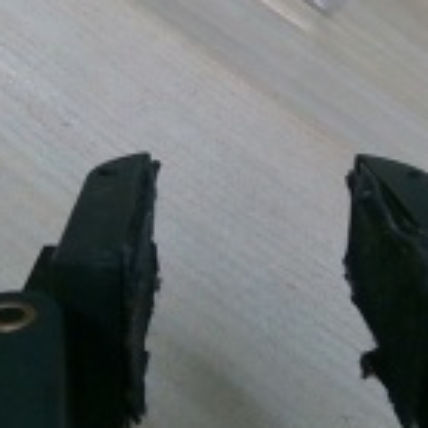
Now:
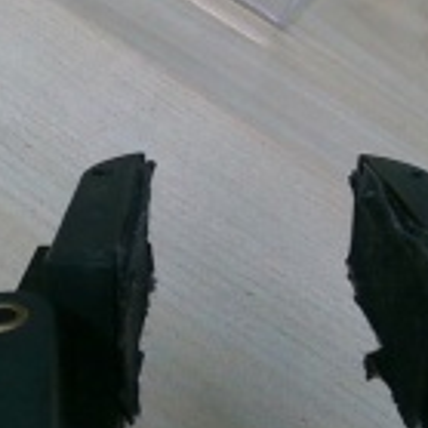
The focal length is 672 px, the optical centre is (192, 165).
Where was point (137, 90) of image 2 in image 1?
[178, 72]
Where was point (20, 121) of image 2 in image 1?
[58, 99]
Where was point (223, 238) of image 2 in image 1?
[265, 228]
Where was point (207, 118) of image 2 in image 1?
[250, 104]
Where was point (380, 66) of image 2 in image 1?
[425, 58]
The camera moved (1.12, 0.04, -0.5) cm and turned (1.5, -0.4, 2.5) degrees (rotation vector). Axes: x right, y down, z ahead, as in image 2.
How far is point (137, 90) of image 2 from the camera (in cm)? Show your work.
In image 1: (178, 72)
Lens distortion: small
Without the rotation = (178, 72) rotated by (-1.5, 0.4, -2.5) degrees = (179, 90)
Shift in x = 179 - 137 = 42 px
Pixels from centre = 179 - 192 = -13 px
Depth = (focal length * move right - pixels from centre * move ahead) / shift = (672 * 1.12 - (-13) * (-0.5)) / 42 = (752.64 - 6.5) / 42 = 746.14 / 42 = 17.8 cm
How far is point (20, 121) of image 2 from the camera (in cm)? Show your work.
In image 1: (58, 99)
Lens distortion: small
Without the rotation = (58, 99) rotated by (-1.5, 0.4, -2.5) degrees = (61, 123)
Shift in x = 61 - 20 = 41 px
Pixels from centre = 61 - 192 = -131 px
Depth = (focal length * move right - pixels from centre * move ahead) / shift = (672 * 1.12 - (-131) * (-0.5)) / 41 = (752.64 - 65.5) / 41 = 687.14 / 41 = 16.8 cm
